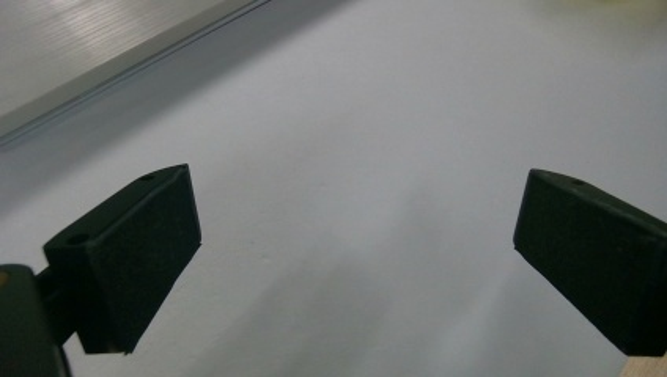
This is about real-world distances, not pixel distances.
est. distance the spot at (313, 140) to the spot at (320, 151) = 0.008 m.
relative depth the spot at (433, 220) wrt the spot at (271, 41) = -0.065 m.
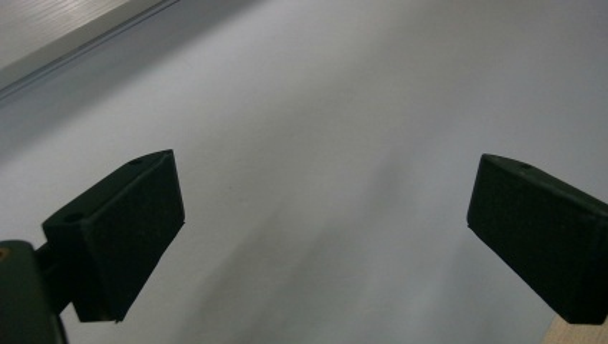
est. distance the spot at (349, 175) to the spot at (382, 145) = 0.025 m.
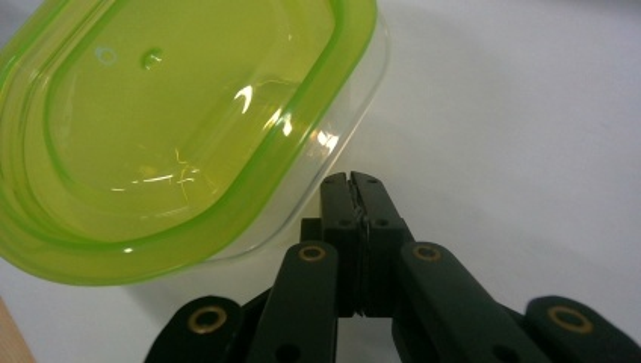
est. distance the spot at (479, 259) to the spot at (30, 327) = 0.177 m.
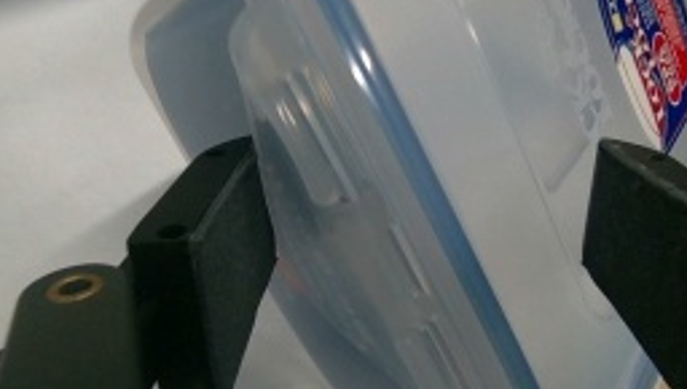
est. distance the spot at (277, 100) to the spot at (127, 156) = 0.092 m.
